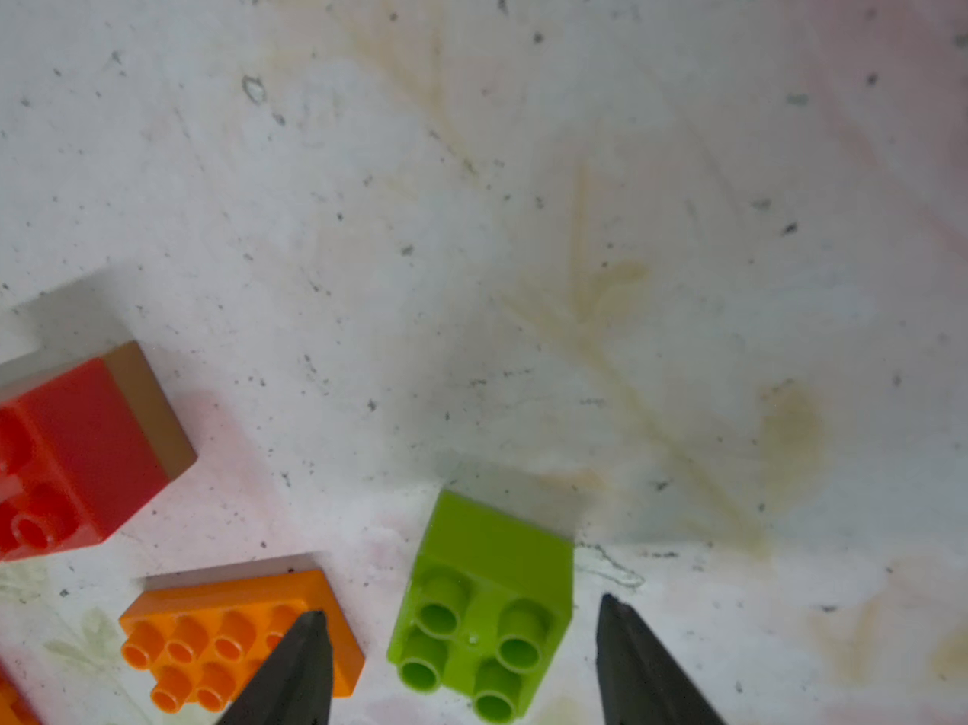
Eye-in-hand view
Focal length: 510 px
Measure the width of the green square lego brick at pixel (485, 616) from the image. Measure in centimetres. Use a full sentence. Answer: A grasp on the green square lego brick at pixel (485, 616) requires a jaw opening of about 2.9 cm.
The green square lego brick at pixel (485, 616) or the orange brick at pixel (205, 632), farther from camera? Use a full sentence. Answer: Of the green square lego brick at pixel (485, 616) and the orange brick at pixel (205, 632), the one with the larger depth is the orange brick.
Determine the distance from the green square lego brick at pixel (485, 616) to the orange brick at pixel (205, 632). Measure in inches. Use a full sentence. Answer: From the green square lego brick at pixel (485, 616) to the orange brick at pixel (205, 632) it is 3.4 in.
